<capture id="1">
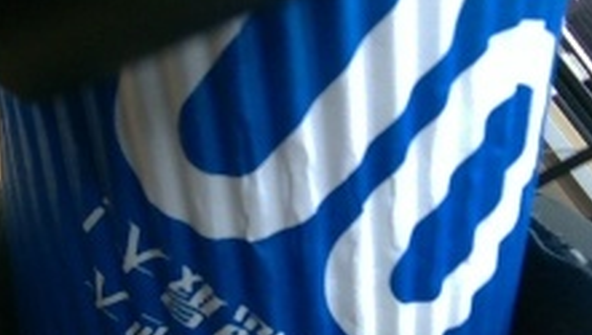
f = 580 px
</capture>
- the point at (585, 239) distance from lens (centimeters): 7.9
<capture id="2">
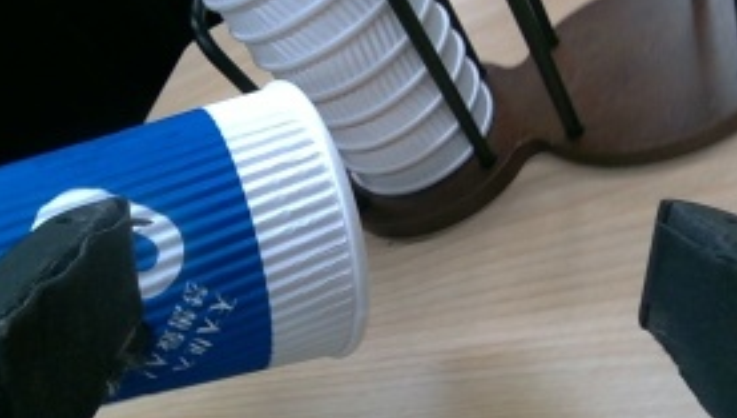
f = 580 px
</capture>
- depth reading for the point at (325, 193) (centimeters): 13.1
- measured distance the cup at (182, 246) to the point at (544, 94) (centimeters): 19.5
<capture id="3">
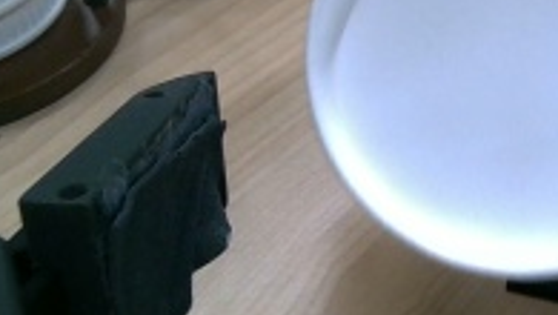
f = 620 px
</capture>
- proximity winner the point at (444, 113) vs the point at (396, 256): point at (444, 113)
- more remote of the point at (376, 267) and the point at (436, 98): point at (376, 267)
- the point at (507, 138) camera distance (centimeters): 8.7
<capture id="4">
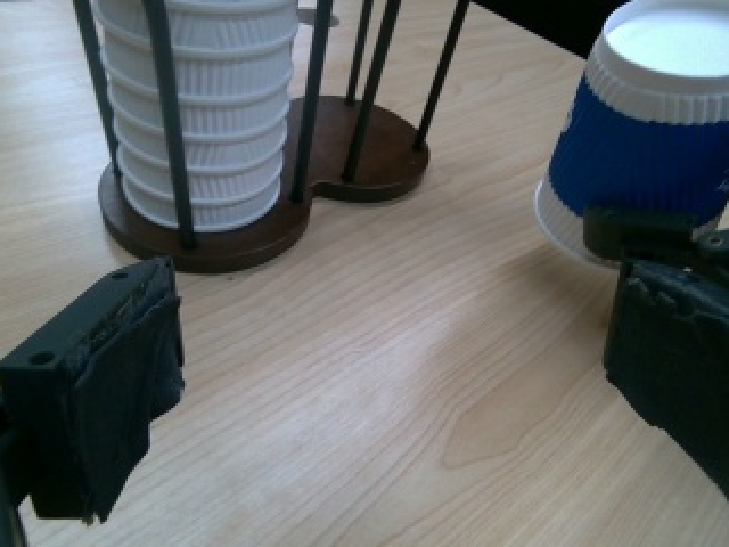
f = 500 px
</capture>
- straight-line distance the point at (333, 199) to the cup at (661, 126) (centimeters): 16.4
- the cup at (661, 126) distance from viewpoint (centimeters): 17.8
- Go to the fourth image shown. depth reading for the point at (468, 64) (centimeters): 48.0
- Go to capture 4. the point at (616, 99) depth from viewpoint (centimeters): 18.2
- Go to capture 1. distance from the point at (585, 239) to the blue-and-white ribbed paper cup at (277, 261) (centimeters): 4.7
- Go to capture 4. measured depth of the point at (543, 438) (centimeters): 20.4
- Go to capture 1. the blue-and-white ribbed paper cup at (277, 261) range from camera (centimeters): 5.2
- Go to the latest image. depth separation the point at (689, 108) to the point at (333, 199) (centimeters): 11.6
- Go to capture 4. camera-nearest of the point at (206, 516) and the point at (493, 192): point at (206, 516)
